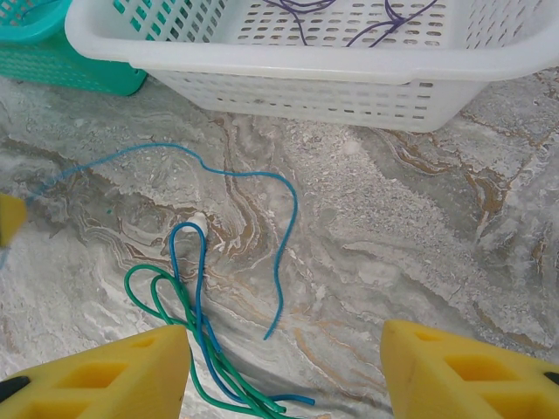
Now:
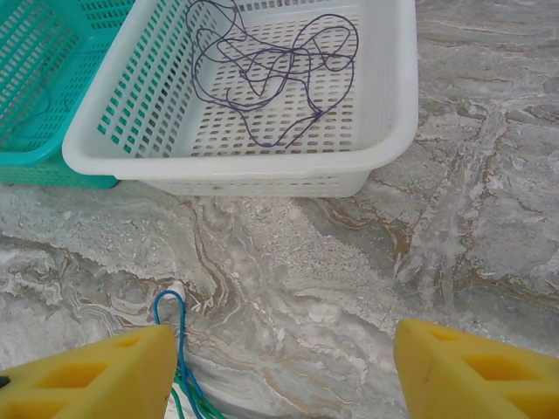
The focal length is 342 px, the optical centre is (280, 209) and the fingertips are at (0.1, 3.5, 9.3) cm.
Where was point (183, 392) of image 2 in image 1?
[197, 342]
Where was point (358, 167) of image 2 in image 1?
[480, 73]
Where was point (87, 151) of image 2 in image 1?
[98, 28]
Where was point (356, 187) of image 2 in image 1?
[445, 117]
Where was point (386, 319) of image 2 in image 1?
[459, 292]
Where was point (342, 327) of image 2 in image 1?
[400, 295]
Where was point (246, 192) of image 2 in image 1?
[294, 112]
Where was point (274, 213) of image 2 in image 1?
[326, 144]
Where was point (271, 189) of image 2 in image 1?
[327, 111]
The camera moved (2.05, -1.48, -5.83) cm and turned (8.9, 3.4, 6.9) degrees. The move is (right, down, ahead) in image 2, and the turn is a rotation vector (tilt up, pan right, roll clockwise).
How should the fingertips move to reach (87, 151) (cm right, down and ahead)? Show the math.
Same point in image 1: (98, 28)
Lens distortion: small
Corrected for the turn = (98, 28) rotated by (-8.9, -3.4, -6.9) degrees = (67, 109)
Parallax in y = 109 − 151 = -42 px
Pixels from centre = 109 − 209 = -100 px
Depth = (focal length × move down − pixels from centre × move ahead) / parallax = (342 × (-1.48) − (-100) × (-5.83)) / (-42) = (-506.16 − 583) / (-42) = -1089.16 / (-42) = 25.9 cm
Right of the camera ≈ -14.7 cm
Down from the camera ≈ -4.5 cm
Offset = (right, down, depth) − fingertips = (-14.7, -4.5, 25.9) − (0.1, 3.5, 9.3) = (-14.8, -8.0, 16.6) cm
Is that point where the fingertips would close? no
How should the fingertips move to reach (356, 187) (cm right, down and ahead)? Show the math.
Same point in image 1: (445, 117)
Lens distortion: small
Corrected for the turn = (445, 117) rotated by (-8.9, -3.4, -6.9) degrees = (408, 157)
Parallax in x = 408 − 356 = 52 px
Pixels from centre = 408 − 280 = 128 px
Depth = (focal length × move right − pixels from centre × move ahead) / parallax = (342 × 2.05 − 128 × (-5.83)) / 52 = (701.1 − (-746.24)) / 52 = 1447.34 / 52 = 27.8 cm
Right of the camera = (x − centre x) × depth / focal length = (356 − 280) × 27.8 / 342 = 6.2 cm
Down from the camera = (y − centre y) × depth / focal length = (187 − 209) × 27.8 / 342 = -1.8 cm
Offset = (right, down, depth) − fingertips = (6.2, -1.8, 27.8) − (0.1, 3.5, 9.3) = (6.1, -5.3, 18.5) cm
Is that point where the fingertips would close? no
